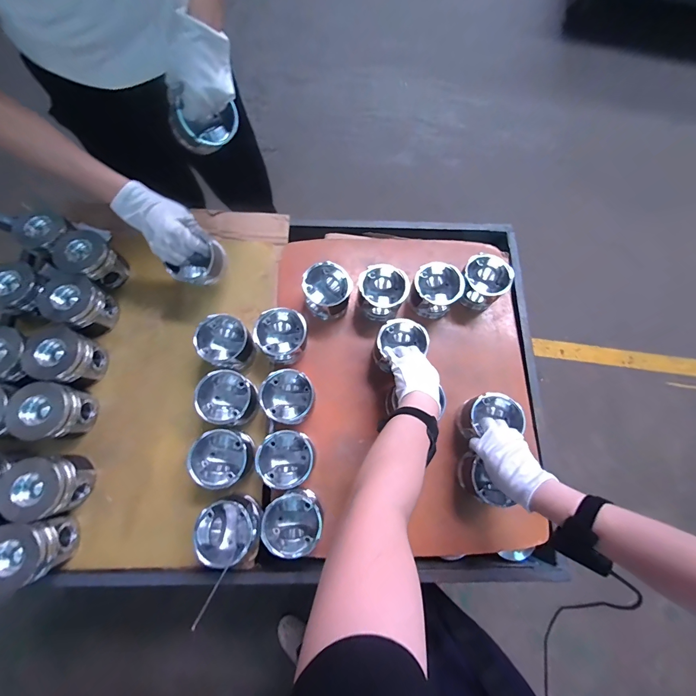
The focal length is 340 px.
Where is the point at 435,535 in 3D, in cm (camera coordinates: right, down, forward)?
(16.1, 34.4, 62.6)

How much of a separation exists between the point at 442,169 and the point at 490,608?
203.1 centimetres

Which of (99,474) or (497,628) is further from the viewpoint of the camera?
(497,628)

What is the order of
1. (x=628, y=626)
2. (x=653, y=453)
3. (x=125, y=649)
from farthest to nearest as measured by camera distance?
(x=653, y=453), (x=125, y=649), (x=628, y=626)

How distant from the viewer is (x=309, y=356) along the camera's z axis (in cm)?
71.4

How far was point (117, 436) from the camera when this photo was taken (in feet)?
2.07

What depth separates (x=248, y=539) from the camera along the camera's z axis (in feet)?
1.79

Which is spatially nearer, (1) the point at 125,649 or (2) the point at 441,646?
(2) the point at 441,646

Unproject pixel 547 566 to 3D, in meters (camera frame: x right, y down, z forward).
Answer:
(0.356, 0.390, 0.607)

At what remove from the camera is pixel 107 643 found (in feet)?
3.96

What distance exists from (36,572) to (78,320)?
412 millimetres

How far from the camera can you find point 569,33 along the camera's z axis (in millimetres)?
1824

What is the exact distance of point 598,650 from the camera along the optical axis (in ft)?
3.63

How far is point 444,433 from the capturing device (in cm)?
70.4

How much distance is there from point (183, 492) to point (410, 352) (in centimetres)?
48.5

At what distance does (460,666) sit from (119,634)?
1370mm

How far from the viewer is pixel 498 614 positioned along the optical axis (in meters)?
1.13

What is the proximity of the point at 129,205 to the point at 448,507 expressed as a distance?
0.78m

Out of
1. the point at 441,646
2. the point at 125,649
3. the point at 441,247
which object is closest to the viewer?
the point at 441,646

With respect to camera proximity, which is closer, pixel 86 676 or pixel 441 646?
pixel 441 646

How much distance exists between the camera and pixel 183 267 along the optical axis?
24.85 inches

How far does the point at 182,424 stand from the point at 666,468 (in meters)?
1.82

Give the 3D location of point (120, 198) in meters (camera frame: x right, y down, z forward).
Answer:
(-0.370, -0.243, 0.554)
